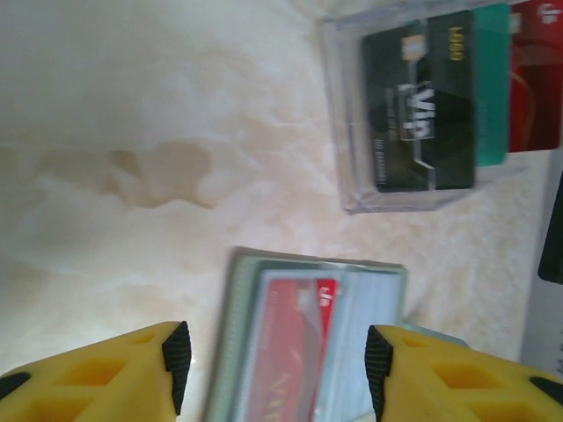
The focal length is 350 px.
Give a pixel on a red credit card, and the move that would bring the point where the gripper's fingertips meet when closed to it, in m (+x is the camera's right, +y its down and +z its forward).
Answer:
(295, 343), offset (0.009, 0.032, 0.082)

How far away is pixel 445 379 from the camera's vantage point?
7.1cm

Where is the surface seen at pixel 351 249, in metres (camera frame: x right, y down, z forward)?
(0.047, 0.022, 0.214)

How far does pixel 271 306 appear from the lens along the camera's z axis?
0.165 metres

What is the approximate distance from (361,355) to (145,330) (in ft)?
0.577

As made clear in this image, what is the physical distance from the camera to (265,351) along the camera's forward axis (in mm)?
165

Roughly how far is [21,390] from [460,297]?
367 millimetres

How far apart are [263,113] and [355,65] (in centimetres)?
7.3

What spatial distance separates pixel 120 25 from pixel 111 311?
0.100 meters

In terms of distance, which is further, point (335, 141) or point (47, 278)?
point (335, 141)

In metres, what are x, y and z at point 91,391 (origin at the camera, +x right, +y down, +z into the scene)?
(-0.031, 0.030, 0.058)

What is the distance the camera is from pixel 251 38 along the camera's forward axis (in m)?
0.151

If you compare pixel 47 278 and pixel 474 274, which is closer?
pixel 47 278

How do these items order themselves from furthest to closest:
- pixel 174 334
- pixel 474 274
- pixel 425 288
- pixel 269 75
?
pixel 474 274, pixel 425 288, pixel 269 75, pixel 174 334

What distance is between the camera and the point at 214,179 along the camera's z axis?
0.147 meters

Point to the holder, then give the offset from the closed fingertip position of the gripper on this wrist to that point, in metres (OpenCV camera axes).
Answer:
(369, 300), offset (0.060, 0.022, 0.130)

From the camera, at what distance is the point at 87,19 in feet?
0.361

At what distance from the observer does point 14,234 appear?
10.4 cm

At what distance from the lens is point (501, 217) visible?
400 mm
